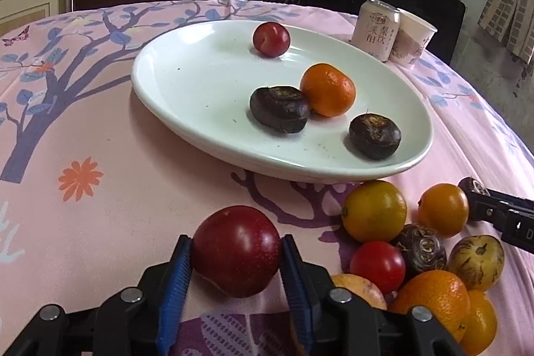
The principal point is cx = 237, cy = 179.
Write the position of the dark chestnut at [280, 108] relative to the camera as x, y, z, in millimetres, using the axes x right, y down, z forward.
(31, -45, 183)
